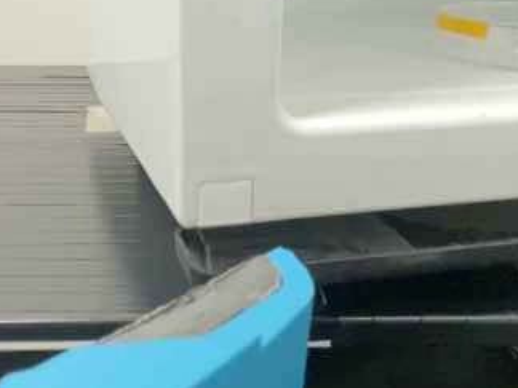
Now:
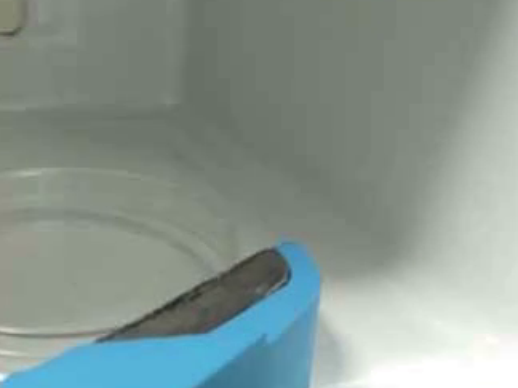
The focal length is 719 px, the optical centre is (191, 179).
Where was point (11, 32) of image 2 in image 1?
out of view
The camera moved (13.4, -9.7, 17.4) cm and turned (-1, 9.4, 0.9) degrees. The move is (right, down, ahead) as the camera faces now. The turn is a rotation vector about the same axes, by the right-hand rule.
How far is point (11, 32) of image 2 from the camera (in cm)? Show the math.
Match in image 1: out of view, so can't triangulate
Estimated depth ~ 33.2 cm
